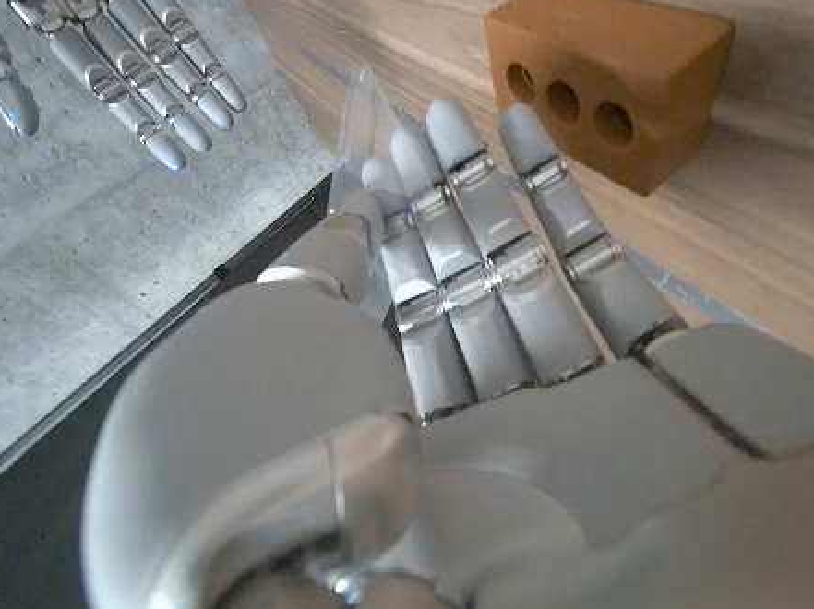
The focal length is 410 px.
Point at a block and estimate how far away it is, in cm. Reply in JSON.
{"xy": [608, 59], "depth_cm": 15.5}
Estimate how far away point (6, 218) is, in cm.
67.5
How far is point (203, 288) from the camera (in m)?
0.866
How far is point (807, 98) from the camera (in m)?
0.145
